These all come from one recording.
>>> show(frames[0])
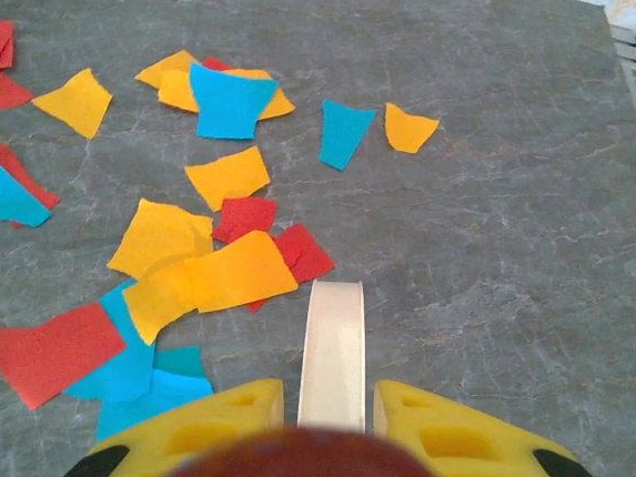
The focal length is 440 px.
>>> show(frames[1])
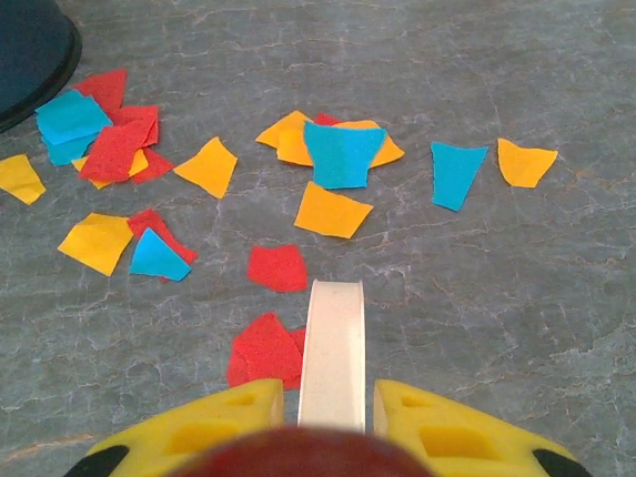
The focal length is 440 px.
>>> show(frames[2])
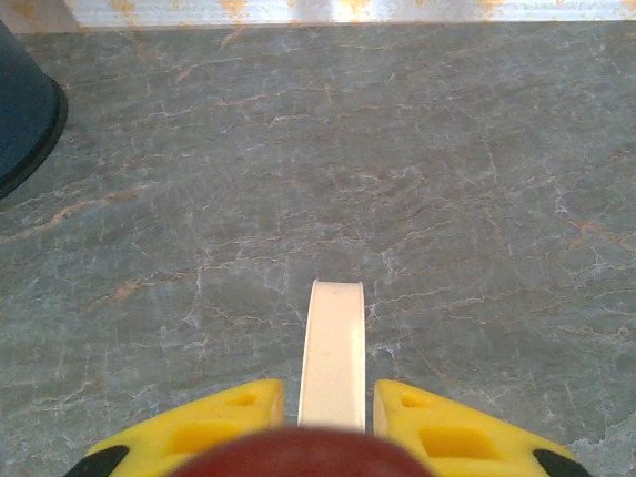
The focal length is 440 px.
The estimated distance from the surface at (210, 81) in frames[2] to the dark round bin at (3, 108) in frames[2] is 19.0 cm.
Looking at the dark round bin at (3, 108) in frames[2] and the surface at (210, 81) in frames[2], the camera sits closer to the dark round bin at (3, 108) in frames[2].
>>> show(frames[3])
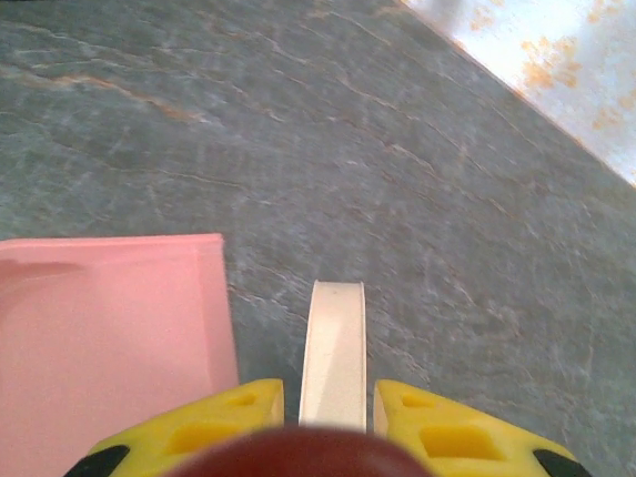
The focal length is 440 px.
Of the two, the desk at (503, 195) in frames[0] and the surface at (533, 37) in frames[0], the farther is the surface at (533, 37) in frames[0].
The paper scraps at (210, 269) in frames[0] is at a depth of 29.5 cm.
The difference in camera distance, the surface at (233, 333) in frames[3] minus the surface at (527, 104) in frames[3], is -16.9 cm.
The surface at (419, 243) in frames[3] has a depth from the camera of 29.3 cm.
